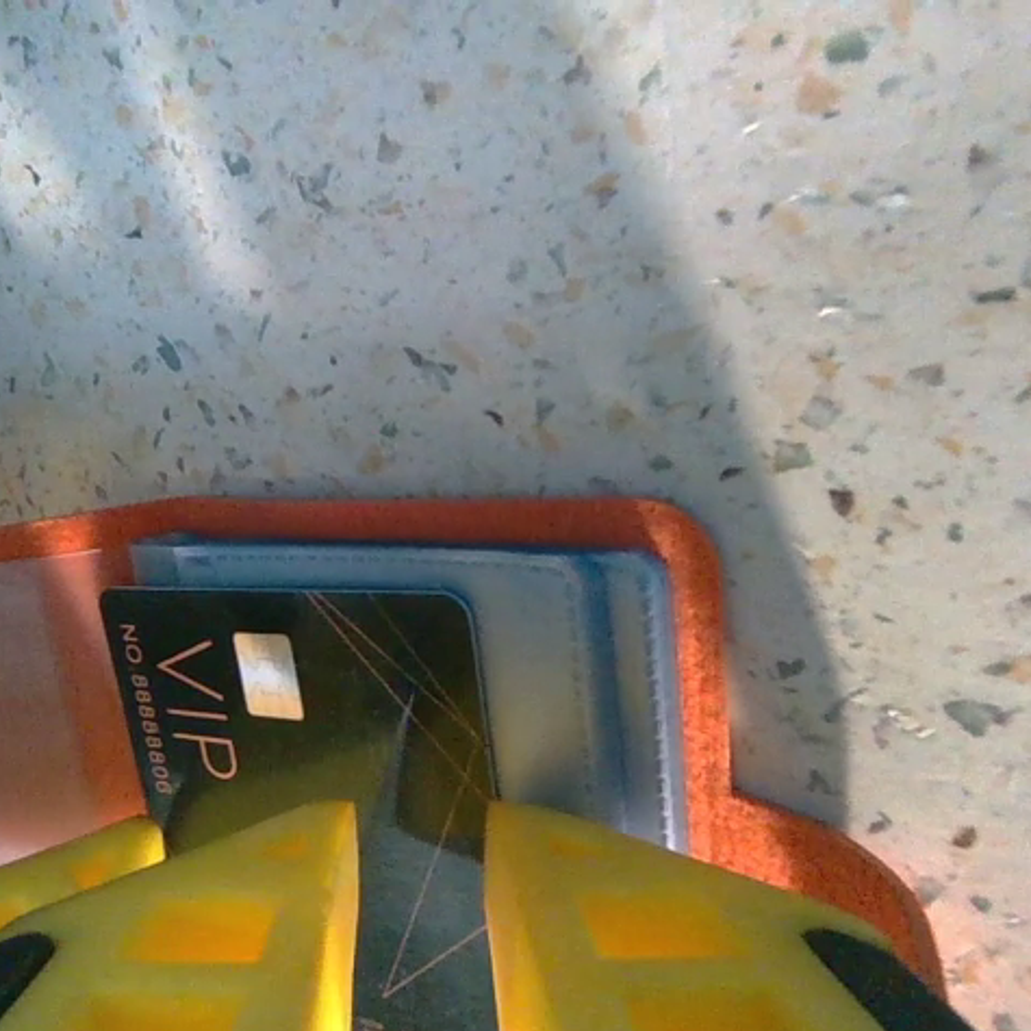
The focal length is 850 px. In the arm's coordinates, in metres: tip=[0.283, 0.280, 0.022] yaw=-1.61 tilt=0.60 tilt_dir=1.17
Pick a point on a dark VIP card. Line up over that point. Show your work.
Dark VIP card: at (272, 699)
Where the gripper would land: (440, 827)
Error right in the picture ≈ -0.022 m
Error up in the picture ≈ 0.011 m
Picture right, in the arm's axes = (cos(yaw), sin(yaw)) = (cos(-1.61), sin(-1.61)) = (-0.039, -0.999)
Picture up, in the arm's axes = (-sin(yaw), cos(yaw)) = (0.999, -0.039)
Move = error right × picture right + error up × picture up = -0.022 × (-0.039, -0.999) + 0.011 × (0.999, -0.039) = (0.012, 0.022) m
Goal = tip + move = (0.283, 0.280) + (0.012, 0.022) = (0.295, 0.302) m
Length of the move = √(0.012² + 0.022²) = 0.025 m
Lined up before moving (within 0.02 m)? 0.025 ≥ 0.02, so no
